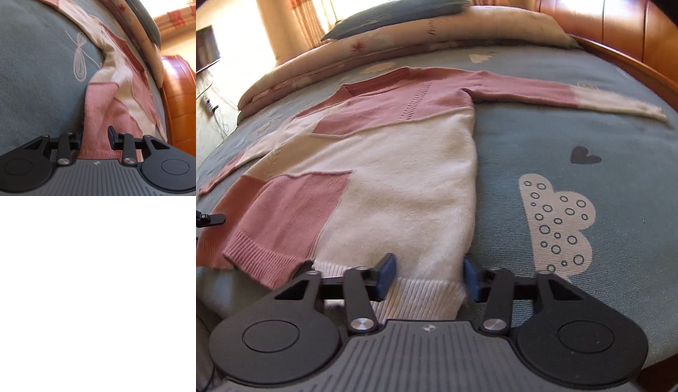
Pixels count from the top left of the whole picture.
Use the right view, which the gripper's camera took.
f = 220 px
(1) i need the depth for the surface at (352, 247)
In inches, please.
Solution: Around 6.1 in.
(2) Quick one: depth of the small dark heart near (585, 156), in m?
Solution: Roughly 0.207 m.
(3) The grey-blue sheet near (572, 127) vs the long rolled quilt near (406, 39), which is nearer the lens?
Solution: The grey-blue sheet, I think.
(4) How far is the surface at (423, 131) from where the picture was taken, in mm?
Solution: Roughly 247 mm from the viewpoint.
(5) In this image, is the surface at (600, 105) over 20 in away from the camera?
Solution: nope
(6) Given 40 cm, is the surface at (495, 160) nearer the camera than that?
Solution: yep
